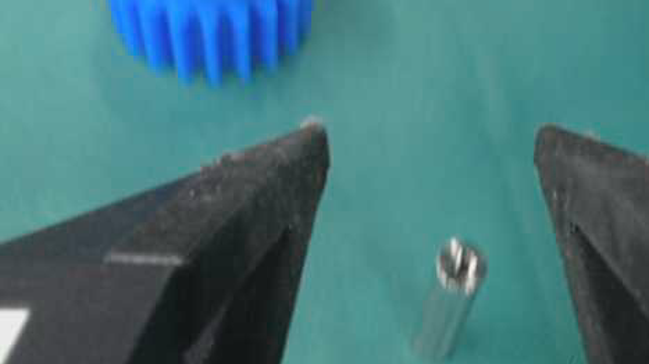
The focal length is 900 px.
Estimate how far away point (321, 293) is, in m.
0.251
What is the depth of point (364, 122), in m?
0.286
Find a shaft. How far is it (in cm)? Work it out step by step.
Location: (450, 298)
Edges: (430, 295), (470, 306)
Apparent size = sqrt((470 - 430)^2 + (306 - 295)^2) = 41 px
Actual size: about 1.0 cm
Depth = focal length * actual size / apparent size = 900 * 1.0 / 41 = 22.0 cm
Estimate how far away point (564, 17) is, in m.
0.328
